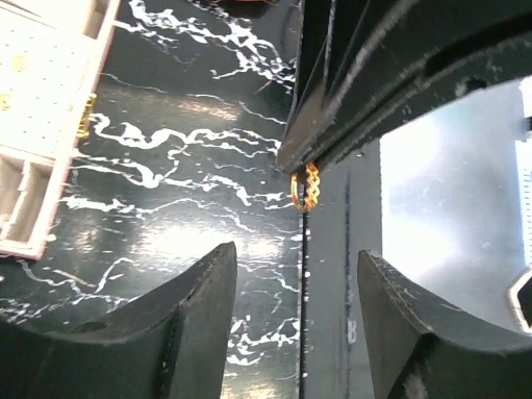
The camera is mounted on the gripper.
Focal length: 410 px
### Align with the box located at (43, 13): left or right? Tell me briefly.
Left, judging by the image.

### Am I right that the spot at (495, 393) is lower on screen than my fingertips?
Yes.

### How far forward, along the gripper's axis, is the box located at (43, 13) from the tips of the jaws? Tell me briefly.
Around 0.229 m to go.

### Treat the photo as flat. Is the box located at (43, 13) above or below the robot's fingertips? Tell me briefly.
The box located at (43, 13) appears above the robot's fingertips in the photo.

